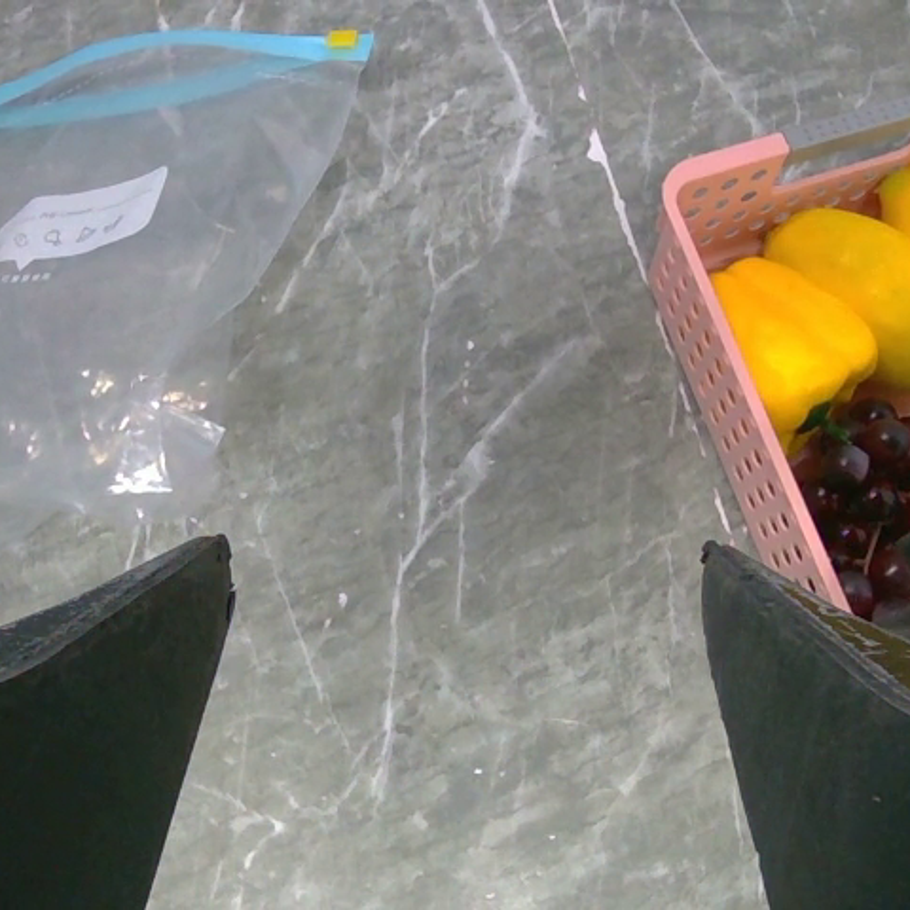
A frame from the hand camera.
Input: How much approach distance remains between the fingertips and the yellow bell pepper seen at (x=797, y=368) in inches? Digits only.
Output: 6.9
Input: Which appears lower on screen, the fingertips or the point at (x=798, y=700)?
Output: the point at (x=798, y=700)
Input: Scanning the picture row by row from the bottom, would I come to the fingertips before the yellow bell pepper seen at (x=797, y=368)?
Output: yes
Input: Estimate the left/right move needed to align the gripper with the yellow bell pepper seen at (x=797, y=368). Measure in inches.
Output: right: 5.3
